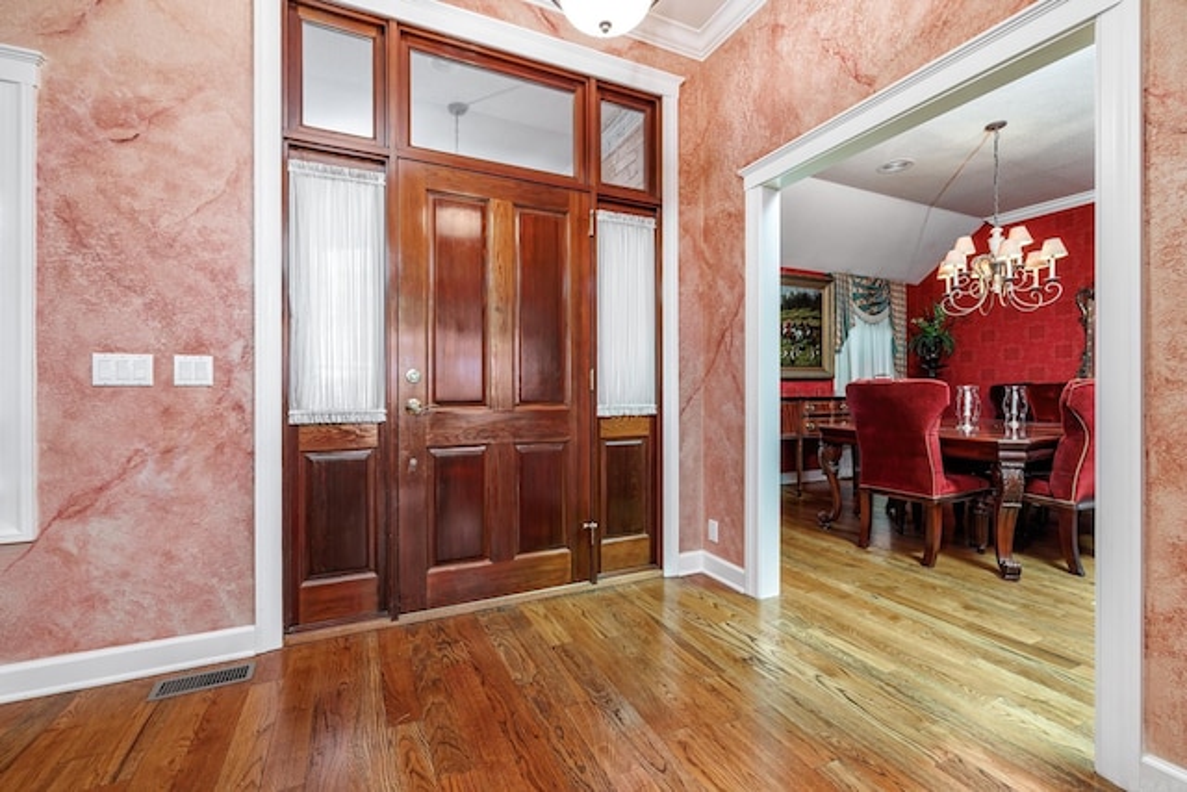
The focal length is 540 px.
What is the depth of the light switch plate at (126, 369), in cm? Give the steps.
Opposite edges: (91, 369), (153, 369)
True span ≈ 22.8 cm
Span in pixels = 153 - 91 = 62 px
Distance = focal length × true span / span in pixels = 540 × 22.8 / 62 = 198.6 cm
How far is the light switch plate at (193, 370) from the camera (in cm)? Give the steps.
Opposite edges: (173, 370), (214, 370)
True span ≈ 15.6 cm
Span in pixels = 214 - 173 = 41 px
Distance = focal length × true span / span in pixels = 540 × 15.6 / 41 = 205.5 cm
